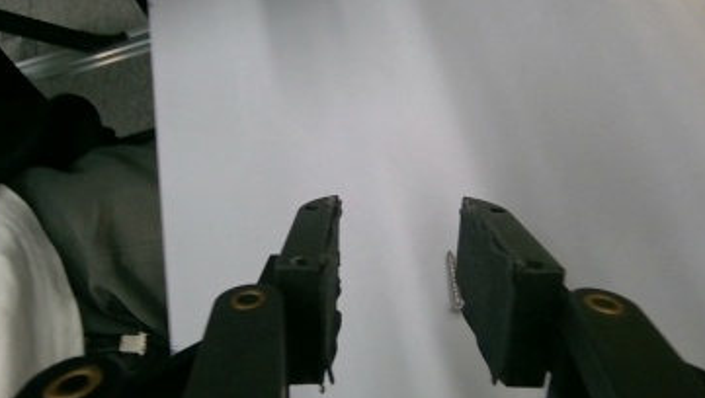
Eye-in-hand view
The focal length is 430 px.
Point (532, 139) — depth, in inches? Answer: approx. 7.3 in
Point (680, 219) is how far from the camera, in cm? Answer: approx. 16.1 cm
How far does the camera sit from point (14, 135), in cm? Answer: approx. 34.8 cm
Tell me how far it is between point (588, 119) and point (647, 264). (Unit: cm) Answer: approx. 6.5 cm
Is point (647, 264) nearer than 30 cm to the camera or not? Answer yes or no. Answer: yes
